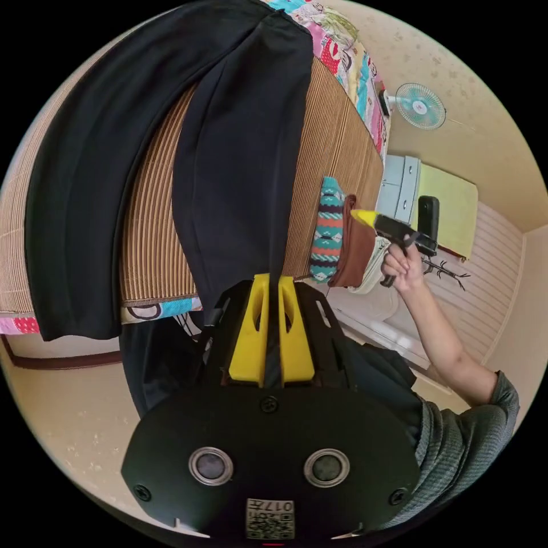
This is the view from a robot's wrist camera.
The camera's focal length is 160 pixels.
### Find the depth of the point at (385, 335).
The camera is 211.2 centimetres from the point at (385, 335).

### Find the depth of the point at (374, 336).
The camera is 223.0 centimetres from the point at (374, 336).

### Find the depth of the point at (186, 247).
The camera is 22.1 centimetres from the point at (186, 247).

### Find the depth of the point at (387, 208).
The camera is 152.6 centimetres from the point at (387, 208).

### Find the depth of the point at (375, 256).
The camera is 63.7 centimetres from the point at (375, 256).

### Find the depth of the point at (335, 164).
The camera is 41.8 centimetres from the point at (335, 164).

